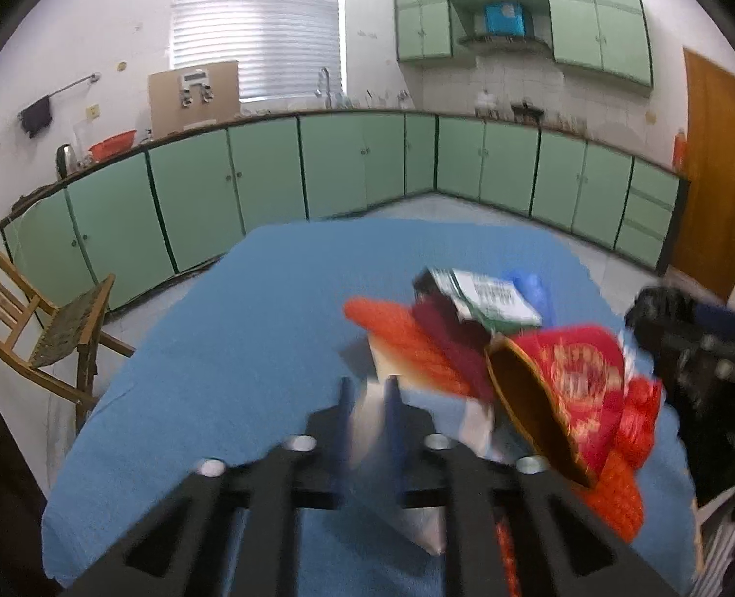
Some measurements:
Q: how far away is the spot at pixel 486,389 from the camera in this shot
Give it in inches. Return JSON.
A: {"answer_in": 5.8}
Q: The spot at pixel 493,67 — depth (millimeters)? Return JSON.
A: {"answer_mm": 1965}
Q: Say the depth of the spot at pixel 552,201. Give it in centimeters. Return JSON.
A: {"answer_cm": 180.6}
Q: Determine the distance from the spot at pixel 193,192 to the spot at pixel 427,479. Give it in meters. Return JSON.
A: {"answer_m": 1.593}
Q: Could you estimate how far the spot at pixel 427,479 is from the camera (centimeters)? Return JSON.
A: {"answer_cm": 6.6}
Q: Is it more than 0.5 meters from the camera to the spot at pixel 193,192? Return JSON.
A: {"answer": true}
